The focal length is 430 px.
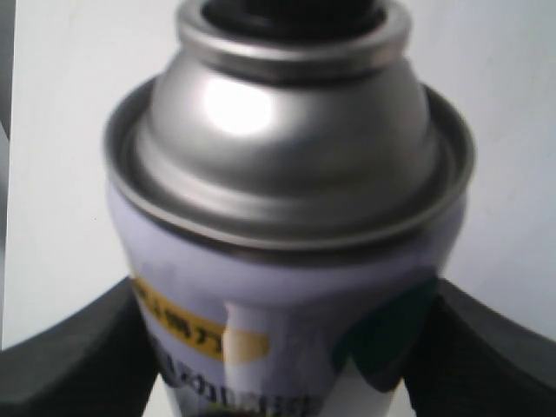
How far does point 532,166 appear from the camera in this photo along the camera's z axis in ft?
0.580

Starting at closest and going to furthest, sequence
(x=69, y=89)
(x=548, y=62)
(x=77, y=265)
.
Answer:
(x=548, y=62) < (x=69, y=89) < (x=77, y=265)

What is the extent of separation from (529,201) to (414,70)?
0.244ft

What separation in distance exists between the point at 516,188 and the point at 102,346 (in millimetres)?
171

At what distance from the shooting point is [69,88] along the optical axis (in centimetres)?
38.5

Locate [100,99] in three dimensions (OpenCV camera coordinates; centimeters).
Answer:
(-14.7, -7.5, 35.9)

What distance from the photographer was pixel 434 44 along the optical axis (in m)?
0.191

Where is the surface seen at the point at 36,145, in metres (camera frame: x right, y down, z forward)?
(-0.242, -0.044, 0.437)

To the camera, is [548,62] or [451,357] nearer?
[451,357]

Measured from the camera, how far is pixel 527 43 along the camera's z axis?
0.560 ft

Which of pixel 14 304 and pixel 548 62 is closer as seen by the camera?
pixel 548 62

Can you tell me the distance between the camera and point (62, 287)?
18.02 inches

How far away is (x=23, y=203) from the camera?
0.477m

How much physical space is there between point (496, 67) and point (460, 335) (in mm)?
139

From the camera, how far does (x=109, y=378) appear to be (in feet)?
0.260

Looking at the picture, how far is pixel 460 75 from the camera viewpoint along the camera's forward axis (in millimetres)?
187
